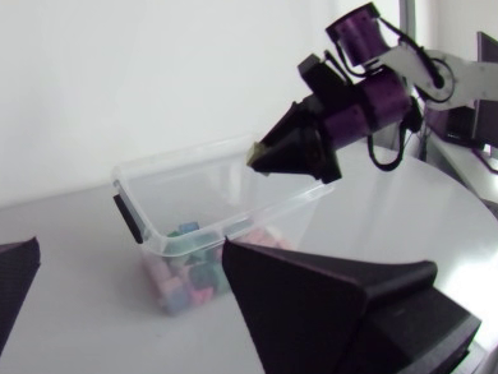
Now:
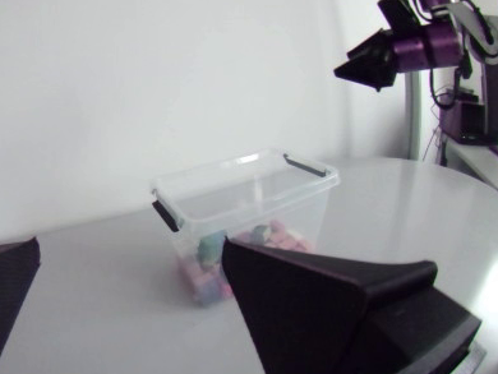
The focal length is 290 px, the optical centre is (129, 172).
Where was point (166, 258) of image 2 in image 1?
[130, 254]
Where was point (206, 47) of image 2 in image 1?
[184, 8]
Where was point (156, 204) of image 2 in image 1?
[117, 199]
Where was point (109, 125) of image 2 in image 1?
[68, 93]
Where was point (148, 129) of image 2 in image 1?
[113, 97]
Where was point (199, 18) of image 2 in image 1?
out of view
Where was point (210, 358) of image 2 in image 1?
out of view
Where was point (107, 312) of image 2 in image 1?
[65, 315]
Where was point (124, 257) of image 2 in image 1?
[83, 245]
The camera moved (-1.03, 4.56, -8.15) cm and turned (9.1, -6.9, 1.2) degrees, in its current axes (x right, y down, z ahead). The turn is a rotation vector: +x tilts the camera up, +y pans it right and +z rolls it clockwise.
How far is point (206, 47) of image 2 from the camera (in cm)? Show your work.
Same point in image 1: (184, 8)
Lens distortion: too large to triangulate
Depth ≈ 70.9 cm
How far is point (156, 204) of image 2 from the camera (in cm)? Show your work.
Same point in image 1: (117, 199)
Lens distortion: small
With the camera's turn undone = (117, 199) rotated by (-9.1, 6.9, -1.2) degrees = (153, 247)
Shift in y = 247 − 204 = 43 px
Pixels from centre = 247 − 172 = 75 px
Depth = (focal length × move down − pixels from centre × move ahead) ÷ shift = (290 × 4.56 − 75 × (-8.15)) ÷ 43 = (1322.4 − (-611.25)) ÷ 43 = 1933.65 ÷ 43 = 45.0 cm
